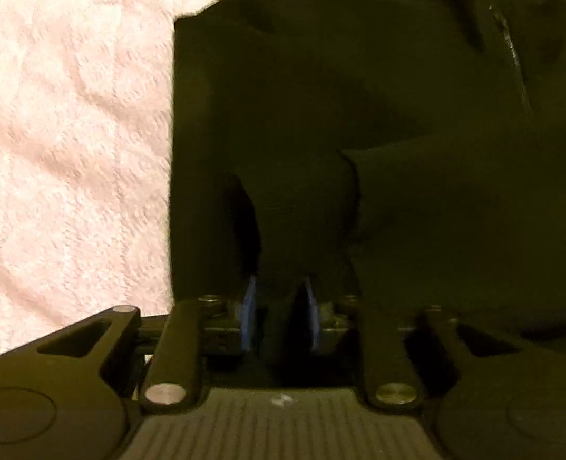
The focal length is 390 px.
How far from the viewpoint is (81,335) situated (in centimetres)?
8.2

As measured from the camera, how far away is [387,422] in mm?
56

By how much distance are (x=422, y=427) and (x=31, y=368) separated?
71 mm

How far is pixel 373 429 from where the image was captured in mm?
55

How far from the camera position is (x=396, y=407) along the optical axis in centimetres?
5.9

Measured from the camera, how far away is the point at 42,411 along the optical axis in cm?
5.2

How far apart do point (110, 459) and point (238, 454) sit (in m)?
0.019

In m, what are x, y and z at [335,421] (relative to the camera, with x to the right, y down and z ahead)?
(0.008, 0.031, 0.058)

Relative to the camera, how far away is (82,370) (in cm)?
6.5

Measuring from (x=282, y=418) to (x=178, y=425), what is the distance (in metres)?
0.017

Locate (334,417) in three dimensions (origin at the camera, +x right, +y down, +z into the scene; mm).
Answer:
(8, 31, 59)

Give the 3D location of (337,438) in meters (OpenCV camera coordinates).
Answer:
(0.008, 0.032, 0.054)

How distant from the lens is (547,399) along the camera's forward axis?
53 millimetres

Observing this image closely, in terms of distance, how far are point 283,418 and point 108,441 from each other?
2.8 cm

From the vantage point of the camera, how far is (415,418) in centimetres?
5.7

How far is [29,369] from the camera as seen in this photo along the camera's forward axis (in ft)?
0.201
